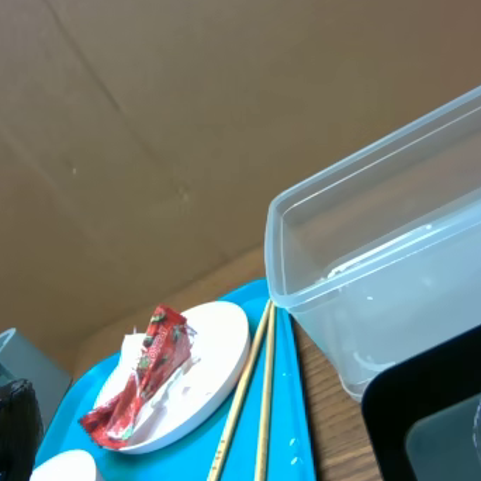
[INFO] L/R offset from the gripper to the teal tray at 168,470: left 3 inches
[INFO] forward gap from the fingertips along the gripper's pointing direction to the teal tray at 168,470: 7 inches
